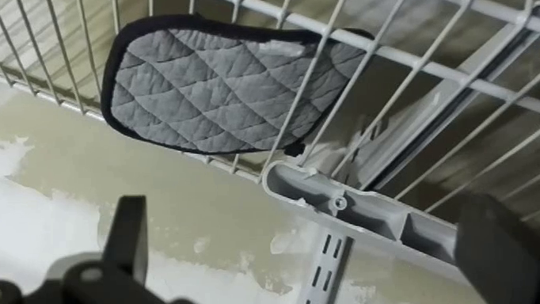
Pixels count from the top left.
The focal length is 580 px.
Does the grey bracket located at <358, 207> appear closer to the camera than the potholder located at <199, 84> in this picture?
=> No.
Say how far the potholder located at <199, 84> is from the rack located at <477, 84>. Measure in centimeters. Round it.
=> It comes to 15 cm.
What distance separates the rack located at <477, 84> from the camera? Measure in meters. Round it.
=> Maybe 0.30 m.
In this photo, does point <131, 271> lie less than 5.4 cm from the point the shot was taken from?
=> No.
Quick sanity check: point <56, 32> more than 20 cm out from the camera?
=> Yes.
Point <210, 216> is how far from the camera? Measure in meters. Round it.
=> Estimated at 0.55 m.
